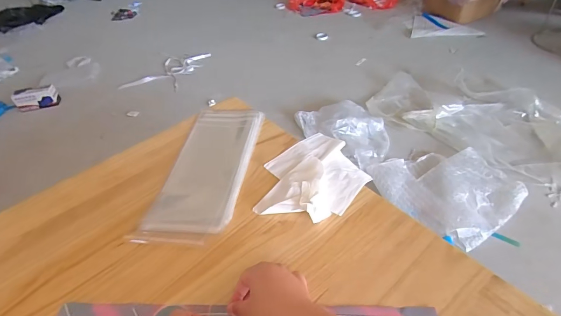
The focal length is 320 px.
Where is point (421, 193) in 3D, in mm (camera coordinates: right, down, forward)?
(500, 125, 1140)

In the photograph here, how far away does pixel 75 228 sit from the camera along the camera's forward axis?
0.574 meters

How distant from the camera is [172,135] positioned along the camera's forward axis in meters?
0.752

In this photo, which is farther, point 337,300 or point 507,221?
point 507,221

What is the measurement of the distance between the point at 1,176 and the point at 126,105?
2.090ft

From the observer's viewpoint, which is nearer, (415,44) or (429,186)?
(429,186)

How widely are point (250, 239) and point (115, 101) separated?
5.276 feet

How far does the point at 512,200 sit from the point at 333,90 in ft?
3.215

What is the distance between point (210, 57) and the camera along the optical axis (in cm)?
203.7

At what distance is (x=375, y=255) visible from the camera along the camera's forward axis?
19.14 inches

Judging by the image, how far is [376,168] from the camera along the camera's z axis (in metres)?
1.215

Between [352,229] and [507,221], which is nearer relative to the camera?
[352,229]

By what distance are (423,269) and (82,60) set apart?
2444mm

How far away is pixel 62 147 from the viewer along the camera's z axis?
1.554 meters

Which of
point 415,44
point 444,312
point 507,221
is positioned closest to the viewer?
point 444,312

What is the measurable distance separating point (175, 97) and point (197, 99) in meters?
0.125

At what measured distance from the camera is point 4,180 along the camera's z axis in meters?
1.386

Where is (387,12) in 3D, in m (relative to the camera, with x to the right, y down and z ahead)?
(0.708, -0.963, 2.133)

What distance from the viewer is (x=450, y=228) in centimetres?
102.3

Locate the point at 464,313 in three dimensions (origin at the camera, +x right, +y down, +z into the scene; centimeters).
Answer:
(23.9, 20.2, 41.8)

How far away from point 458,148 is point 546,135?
31.4cm

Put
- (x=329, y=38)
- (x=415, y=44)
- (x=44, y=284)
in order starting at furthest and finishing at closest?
(x=329, y=38) → (x=415, y=44) → (x=44, y=284)

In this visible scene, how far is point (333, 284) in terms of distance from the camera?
458 millimetres
